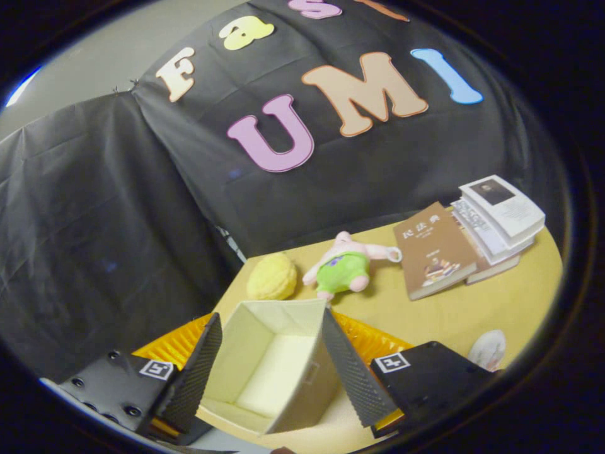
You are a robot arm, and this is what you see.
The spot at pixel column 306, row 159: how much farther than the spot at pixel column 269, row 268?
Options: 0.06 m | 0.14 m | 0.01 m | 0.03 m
0.14 m

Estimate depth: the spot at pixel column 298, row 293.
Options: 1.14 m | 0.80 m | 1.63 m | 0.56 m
0.56 m

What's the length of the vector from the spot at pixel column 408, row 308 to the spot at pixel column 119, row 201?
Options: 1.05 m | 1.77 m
1.05 m

